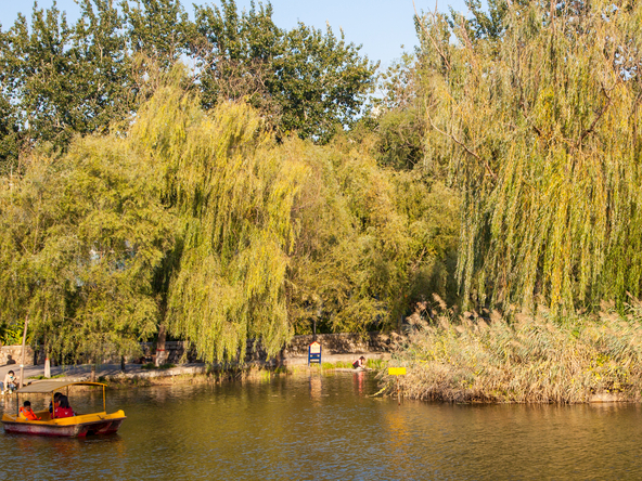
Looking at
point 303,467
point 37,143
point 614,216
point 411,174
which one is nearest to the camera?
point 303,467

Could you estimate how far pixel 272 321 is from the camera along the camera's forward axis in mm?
33016

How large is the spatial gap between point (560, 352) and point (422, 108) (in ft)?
35.5

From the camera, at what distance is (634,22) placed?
87.3ft

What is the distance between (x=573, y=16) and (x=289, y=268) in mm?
15629

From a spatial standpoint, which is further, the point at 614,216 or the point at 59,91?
the point at 59,91

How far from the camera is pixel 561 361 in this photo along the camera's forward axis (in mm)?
24562

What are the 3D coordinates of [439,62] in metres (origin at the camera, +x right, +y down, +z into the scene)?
(4.10, -6.16, 29.31)

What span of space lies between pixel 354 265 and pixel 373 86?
2609 centimetres

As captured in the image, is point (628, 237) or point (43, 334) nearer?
point (628, 237)

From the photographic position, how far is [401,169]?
160 feet

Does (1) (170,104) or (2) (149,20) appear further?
(2) (149,20)

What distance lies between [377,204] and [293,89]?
1965 cm

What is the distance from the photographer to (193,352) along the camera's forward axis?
3842 centimetres

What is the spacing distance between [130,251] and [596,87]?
55.8ft

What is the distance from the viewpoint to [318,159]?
39.7 meters

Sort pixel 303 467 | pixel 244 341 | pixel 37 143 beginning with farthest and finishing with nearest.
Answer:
1. pixel 37 143
2. pixel 244 341
3. pixel 303 467

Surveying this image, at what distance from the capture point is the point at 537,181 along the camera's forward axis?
2614 cm

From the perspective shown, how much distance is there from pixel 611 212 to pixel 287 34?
3855 centimetres

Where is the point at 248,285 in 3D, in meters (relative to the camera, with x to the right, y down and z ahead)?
(-2.68, 1.68, 32.49)

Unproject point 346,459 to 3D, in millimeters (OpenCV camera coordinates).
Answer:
(584, 4941, 19401)

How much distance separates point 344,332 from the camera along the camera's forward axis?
141 feet

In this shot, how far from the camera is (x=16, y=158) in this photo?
169ft
